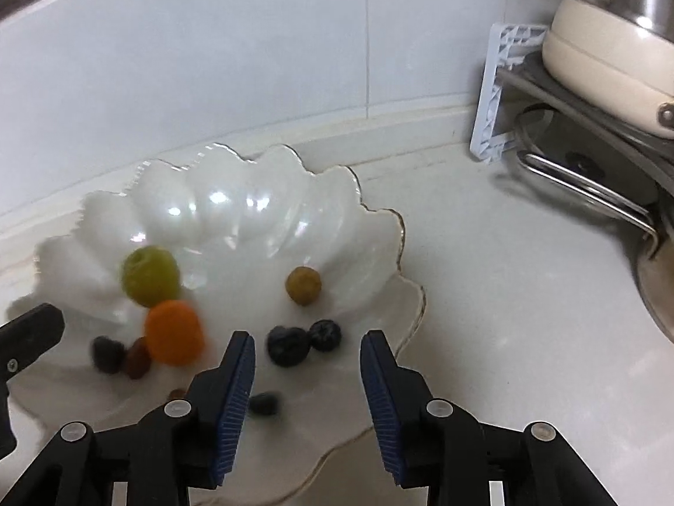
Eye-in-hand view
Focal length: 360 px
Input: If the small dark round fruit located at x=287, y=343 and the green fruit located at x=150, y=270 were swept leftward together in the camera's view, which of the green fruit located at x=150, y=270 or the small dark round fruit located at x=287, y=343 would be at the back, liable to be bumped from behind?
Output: the small dark round fruit
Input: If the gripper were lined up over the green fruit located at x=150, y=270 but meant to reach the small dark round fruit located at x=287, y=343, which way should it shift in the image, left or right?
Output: right
